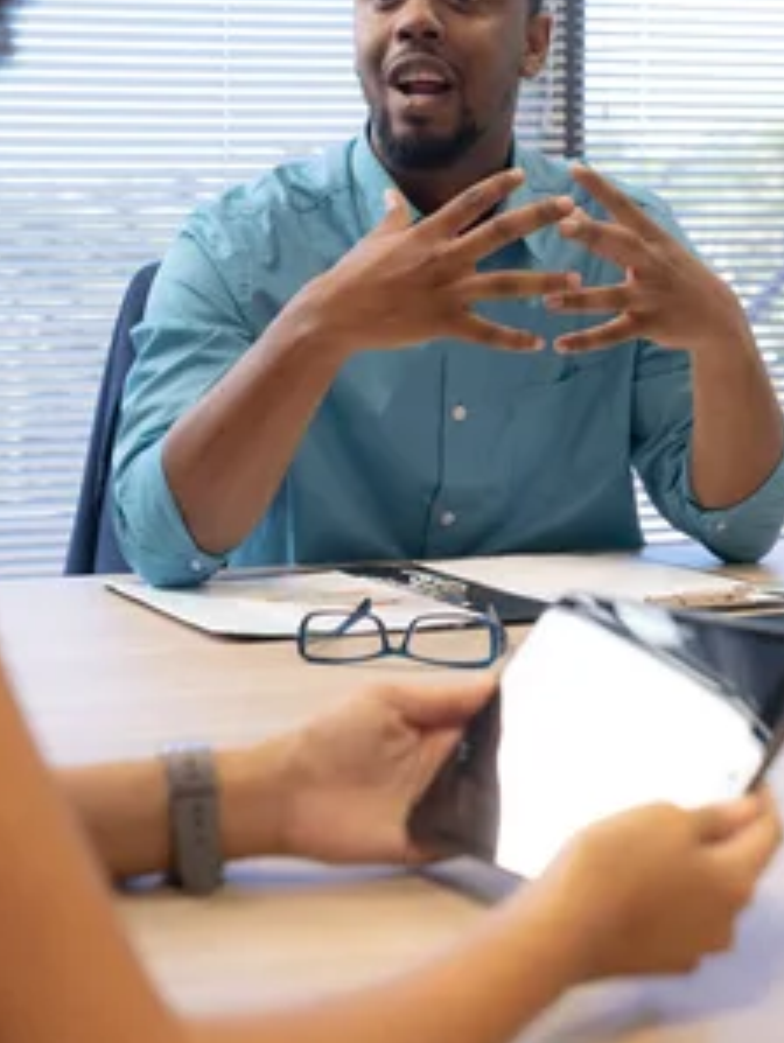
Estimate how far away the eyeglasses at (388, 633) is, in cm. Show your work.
Endpoints: (297, 630), (506, 636)
Real span: about 16.8 cm
Span in pixels = sqrt((506 - 297)^2 + (636 - 630)^2) = 209 px
Focal length: about 2110 px
Depth = focal length * real span / span in pixels = 2110 * 16.8 / 209 = 169.6 cm
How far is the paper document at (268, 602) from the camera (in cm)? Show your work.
Endpoints: (108, 581), (473, 613)
Real span: about 32.9 cm
Span in pixels = sqrt((473 - 108)^2 + (613 - 581)^2) = 366 px
Depth = focal length * real span / span in pixels = 2110 * 32.9 / 366 = 189.7 cm
